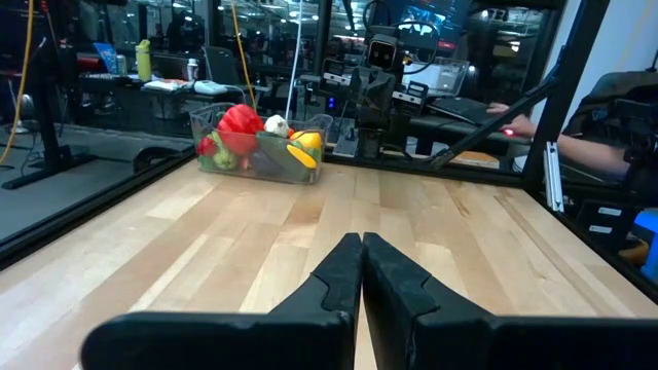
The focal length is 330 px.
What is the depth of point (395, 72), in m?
0.582
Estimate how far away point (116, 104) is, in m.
3.419
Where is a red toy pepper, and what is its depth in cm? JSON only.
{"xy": [241, 121], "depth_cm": 61.0}
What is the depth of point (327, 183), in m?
0.638
